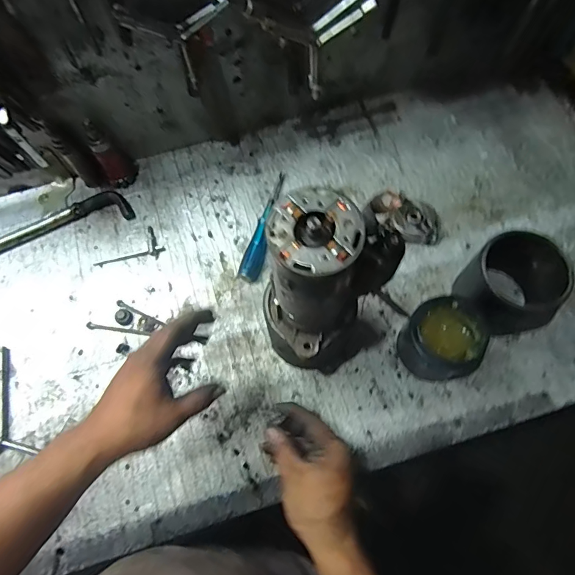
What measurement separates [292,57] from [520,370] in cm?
55.3

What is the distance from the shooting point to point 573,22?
66.4cm

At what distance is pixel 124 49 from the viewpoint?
1.764ft

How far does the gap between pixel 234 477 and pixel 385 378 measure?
23.7 centimetres

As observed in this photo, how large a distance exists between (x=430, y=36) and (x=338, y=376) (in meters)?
0.546

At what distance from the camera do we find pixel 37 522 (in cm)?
36.5

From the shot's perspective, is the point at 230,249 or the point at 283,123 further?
the point at 283,123

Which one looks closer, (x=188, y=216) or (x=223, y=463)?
(x=223, y=463)

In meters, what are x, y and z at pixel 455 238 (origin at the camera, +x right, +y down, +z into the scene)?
(0.259, -0.076, 0.652)

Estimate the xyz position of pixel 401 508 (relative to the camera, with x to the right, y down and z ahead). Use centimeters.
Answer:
(40.4, 78.4, 150.3)

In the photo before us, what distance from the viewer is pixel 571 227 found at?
65.1 centimetres

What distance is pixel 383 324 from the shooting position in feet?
1.998

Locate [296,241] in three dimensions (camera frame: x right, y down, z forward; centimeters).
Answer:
(0.7, -3.5, 32.6)

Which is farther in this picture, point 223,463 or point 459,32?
point 459,32

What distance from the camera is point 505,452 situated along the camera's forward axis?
1.705 m

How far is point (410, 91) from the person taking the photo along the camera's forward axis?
761 mm

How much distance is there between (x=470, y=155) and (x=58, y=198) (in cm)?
69.3

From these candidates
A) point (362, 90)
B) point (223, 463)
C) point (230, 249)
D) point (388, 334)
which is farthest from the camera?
point (362, 90)

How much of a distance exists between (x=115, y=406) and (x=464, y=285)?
0.471 m

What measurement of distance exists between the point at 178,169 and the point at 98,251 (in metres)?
0.190

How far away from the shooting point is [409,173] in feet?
2.295

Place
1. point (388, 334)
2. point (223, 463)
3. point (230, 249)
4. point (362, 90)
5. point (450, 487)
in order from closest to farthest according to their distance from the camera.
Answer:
point (223, 463)
point (388, 334)
point (230, 249)
point (362, 90)
point (450, 487)

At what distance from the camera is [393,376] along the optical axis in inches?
22.89
